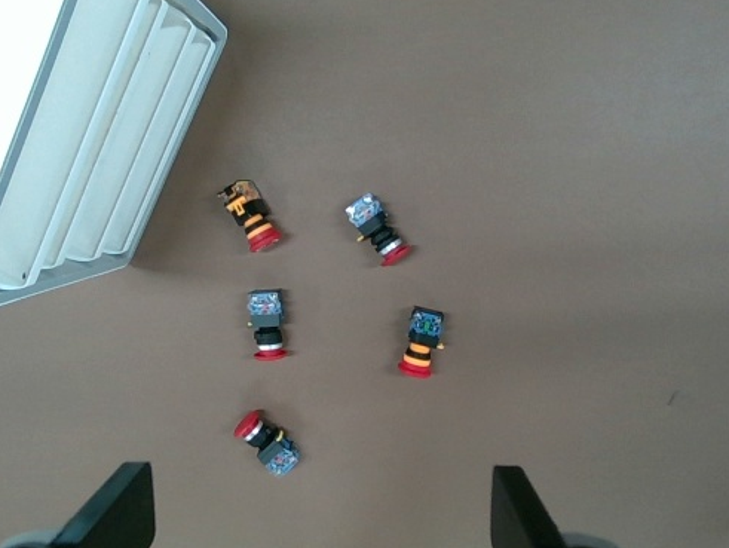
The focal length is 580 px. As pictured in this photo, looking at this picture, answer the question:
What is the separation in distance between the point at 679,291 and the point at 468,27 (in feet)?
1.23

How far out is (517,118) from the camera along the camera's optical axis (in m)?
0.63

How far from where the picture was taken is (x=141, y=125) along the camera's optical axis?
0.54 metres

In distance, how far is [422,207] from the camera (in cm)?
64.4

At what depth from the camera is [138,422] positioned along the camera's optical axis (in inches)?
27.13

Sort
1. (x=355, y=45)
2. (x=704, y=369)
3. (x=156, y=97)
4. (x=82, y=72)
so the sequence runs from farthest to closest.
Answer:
(x=704, y=369), (x=355, y=45), (x=156, y=97), (x=82, y=72)

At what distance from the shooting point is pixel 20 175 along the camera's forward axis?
15.19 inches

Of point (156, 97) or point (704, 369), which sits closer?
point (156, 97)

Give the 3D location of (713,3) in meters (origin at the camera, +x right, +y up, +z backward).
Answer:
(0.366, 0.284, -0.607)

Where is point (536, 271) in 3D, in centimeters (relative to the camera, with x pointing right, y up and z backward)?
(19.4, 0.3, -65.1)

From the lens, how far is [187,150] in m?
0.64

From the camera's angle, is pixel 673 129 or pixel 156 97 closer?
pixel 156 97

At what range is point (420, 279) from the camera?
65.5 cm

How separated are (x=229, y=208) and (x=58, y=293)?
0.783 ft

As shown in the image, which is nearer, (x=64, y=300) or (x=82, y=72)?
(x=82, y=72)

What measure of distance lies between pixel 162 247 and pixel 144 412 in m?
0.20

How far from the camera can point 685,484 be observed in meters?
0.68

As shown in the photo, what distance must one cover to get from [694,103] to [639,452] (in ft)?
1.31

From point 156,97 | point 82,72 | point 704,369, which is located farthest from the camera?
point 704,369

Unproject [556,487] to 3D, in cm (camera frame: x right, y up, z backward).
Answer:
(23.0, -25.7, -68.7)

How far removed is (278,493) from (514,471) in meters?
0.61

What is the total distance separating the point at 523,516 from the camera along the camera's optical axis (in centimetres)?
12.3

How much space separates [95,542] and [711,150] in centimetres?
69.7
